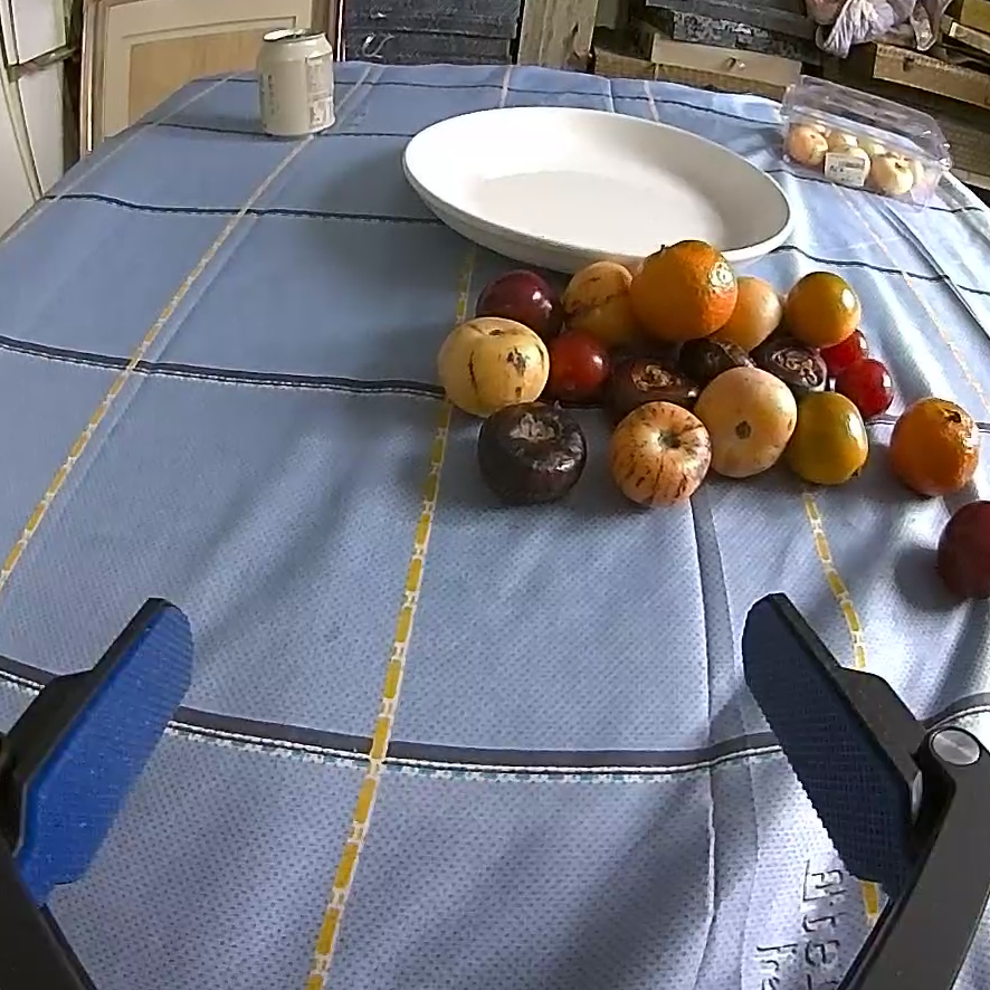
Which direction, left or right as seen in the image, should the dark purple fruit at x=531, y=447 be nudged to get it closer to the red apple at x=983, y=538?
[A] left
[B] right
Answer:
[B]
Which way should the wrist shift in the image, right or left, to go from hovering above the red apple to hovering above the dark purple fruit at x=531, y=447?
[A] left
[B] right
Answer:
[A]
